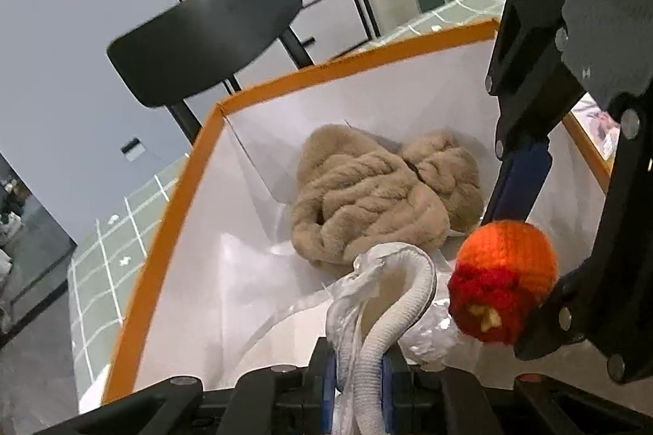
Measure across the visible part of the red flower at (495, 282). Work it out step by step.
True size ~ 4.5 cm
Opposite edges: (462, 330), (534, 226)
Size in pixels = sqrt((534 - 462)**2 + (330 - 226)**2) = 126 px
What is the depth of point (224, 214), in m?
0.29
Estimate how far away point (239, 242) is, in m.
0.30
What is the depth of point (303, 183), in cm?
30.5
